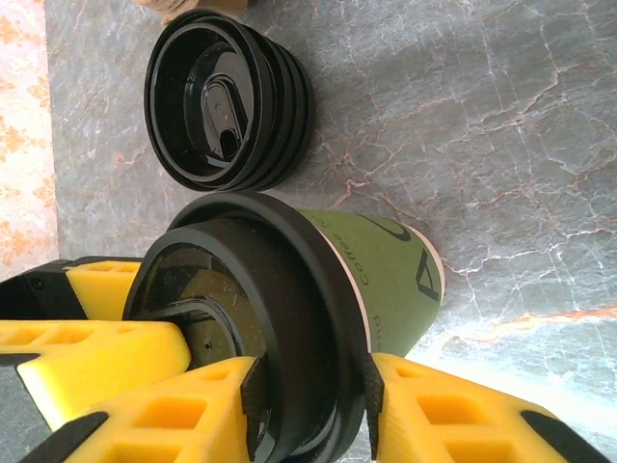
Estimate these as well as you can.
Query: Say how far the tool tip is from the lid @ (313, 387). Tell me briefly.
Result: 0.4 cm from the fingertips.
